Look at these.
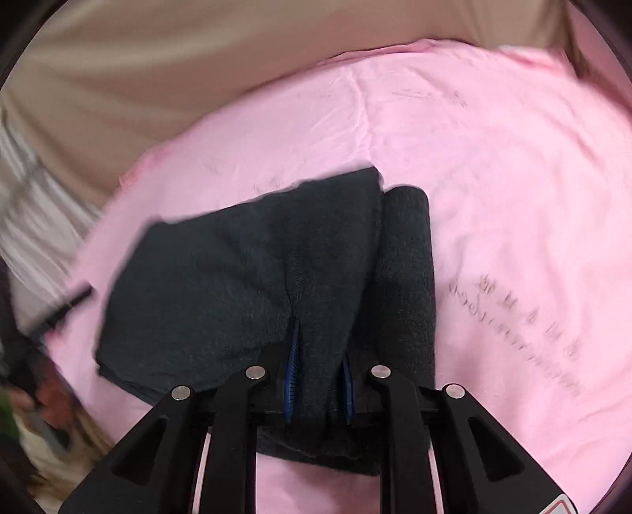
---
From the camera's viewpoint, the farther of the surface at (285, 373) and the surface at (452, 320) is the surface at (452, 320).
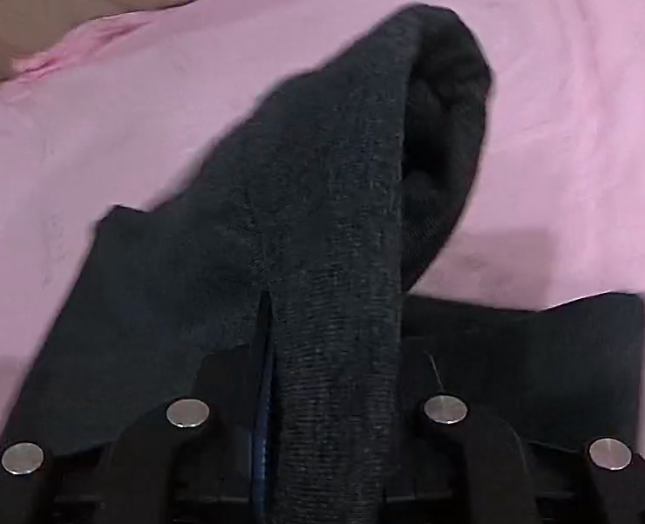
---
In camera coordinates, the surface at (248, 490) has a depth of 7 cm.
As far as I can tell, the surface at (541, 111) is 30 cm from the camera.
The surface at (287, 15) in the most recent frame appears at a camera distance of 53 cm.
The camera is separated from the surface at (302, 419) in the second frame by 9 cm.
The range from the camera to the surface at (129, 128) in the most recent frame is 52 cm.
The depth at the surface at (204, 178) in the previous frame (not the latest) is 36 cm.
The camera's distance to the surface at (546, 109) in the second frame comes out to 29 cm.
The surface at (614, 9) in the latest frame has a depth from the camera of 32 cm.
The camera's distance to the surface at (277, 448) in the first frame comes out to 11 cm.
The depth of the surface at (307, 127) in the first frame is 30 cm.
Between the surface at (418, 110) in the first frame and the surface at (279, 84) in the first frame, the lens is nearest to the surface at (418, 110) in the first frame.
